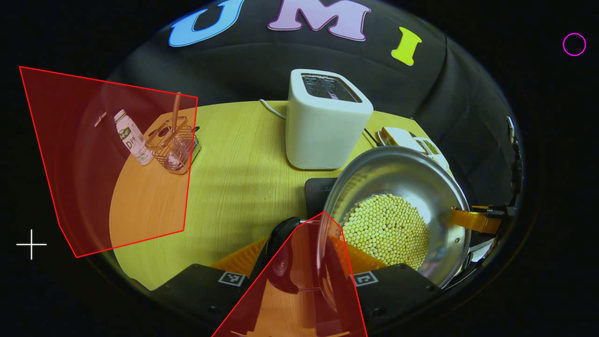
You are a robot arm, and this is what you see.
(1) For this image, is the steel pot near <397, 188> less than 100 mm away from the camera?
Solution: no
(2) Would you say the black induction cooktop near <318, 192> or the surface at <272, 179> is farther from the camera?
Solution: the surface at <272, 179>
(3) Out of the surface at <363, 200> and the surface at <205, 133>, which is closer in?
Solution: the surface at <363, 200>
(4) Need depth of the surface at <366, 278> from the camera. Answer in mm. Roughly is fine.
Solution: 58 mm
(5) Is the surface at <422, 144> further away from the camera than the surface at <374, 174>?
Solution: yes
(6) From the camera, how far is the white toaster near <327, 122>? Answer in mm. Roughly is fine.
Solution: 189 mm
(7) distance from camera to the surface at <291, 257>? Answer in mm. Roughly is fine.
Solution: 104 mm
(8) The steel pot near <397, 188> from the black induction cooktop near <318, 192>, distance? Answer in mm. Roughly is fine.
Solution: 127 mm
